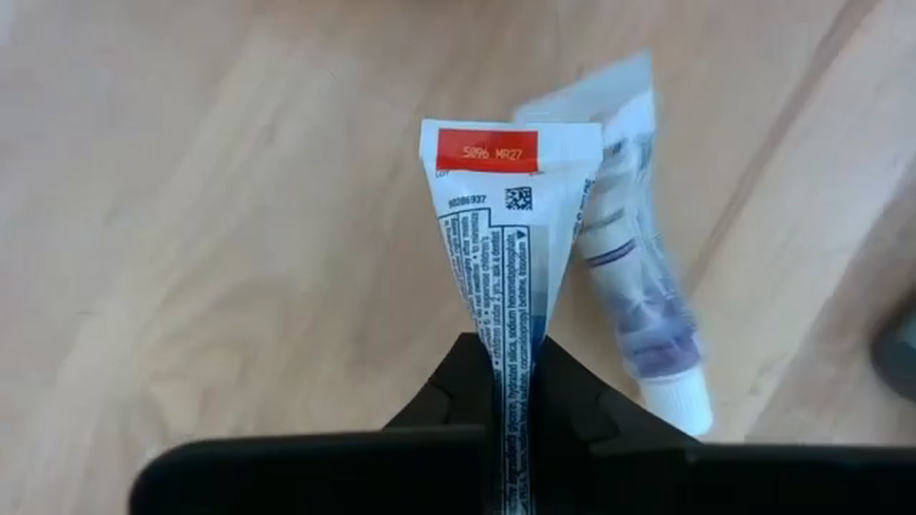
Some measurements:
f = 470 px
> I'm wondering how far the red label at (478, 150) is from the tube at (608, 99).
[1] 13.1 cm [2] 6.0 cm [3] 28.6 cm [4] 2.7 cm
2
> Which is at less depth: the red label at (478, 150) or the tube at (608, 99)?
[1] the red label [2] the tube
1
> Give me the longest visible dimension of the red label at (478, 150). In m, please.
0.018 m
